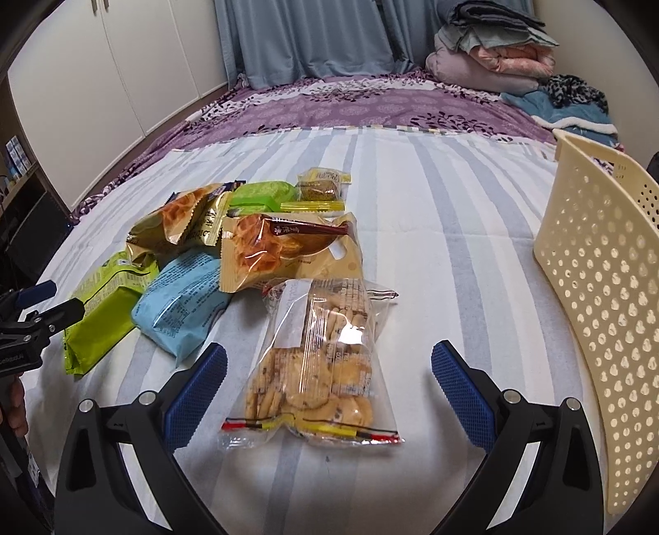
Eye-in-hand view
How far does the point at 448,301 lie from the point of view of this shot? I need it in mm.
Its depth is about 151 millimeters.

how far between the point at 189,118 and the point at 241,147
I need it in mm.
Estimated: 694 millimeters.

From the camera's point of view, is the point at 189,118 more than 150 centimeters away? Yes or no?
No.

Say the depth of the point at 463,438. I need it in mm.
Looks like 95 millimeters.

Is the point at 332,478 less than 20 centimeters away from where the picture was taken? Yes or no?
Yes.

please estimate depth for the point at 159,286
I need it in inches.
Close to 6.3 inches.

